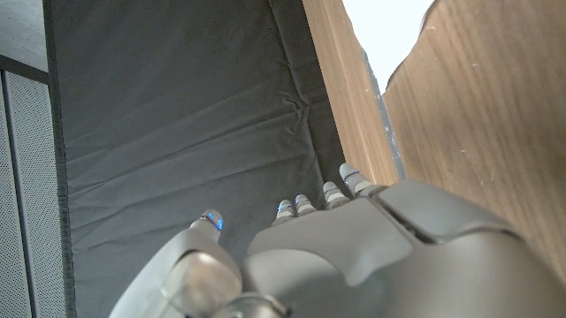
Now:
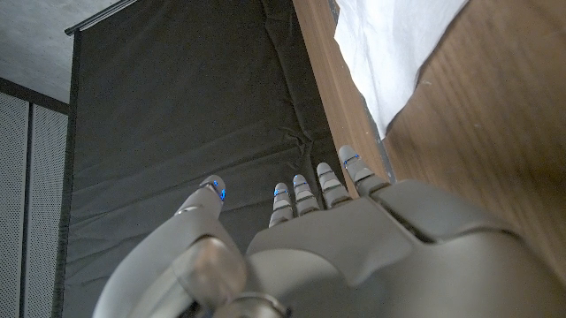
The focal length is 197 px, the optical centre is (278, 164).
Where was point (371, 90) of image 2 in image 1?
[374, 40]
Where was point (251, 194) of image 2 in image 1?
[250, 159]
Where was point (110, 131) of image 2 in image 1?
[97, 98]
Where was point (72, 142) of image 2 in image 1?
[57, 111]
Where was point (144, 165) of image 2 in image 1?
[138, 133]
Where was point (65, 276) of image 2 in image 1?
[71, 242]
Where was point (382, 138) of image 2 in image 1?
[382, 93]
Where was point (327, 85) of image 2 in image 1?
[326, 44]
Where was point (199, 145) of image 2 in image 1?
[194, 111]
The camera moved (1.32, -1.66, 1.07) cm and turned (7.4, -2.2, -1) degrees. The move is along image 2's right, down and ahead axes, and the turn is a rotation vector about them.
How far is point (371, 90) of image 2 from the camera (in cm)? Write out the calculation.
In image 1: (374, 40)
Lens distortion: small, but non-square pixels can throw off triangulation
Estimated depth ≈ 20.2 cm
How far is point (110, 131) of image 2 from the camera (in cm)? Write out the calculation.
In image 1: (97, 98)
Lens distortion: small
With the camera's turn undone = (97, 98) rotated by (-7.4, 2.2, 1) degrees = (117, 124)
Shift in x = 117 - 110 = 7 px, too small to triangulate
Estimated depth ≈ 63.1 cm
